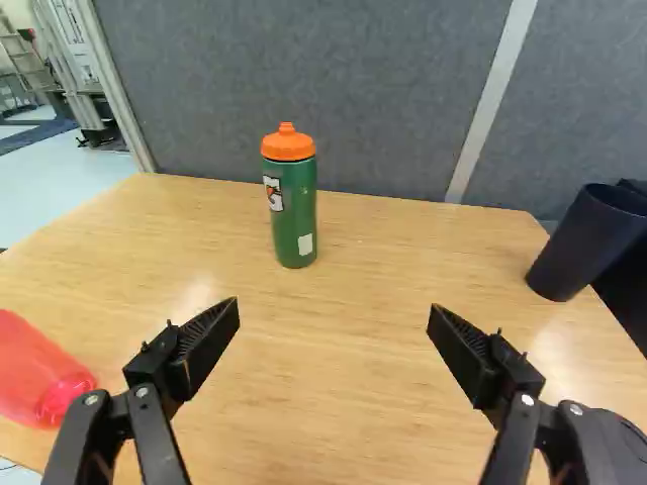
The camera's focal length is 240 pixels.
Can the hand, opened 3 cm, get around the green bottle at (286, 149)? Yes or no? -> no
What would the green bottle at (286, 149) measure tip to tip (centimetres)? Reply in plain English. -> Maybe 22 cm.
Between the green bottle at (286, 149) and the black cup at (605, 219), what's the distance (centimetres)? Reply in plain English. -> About 41 cm.
How far is the green bottle at (286, 149) from where the picture was taken (centimetres)? Reply in plain English. -> The camera is 30 cm from the green bottle at (286, 149).
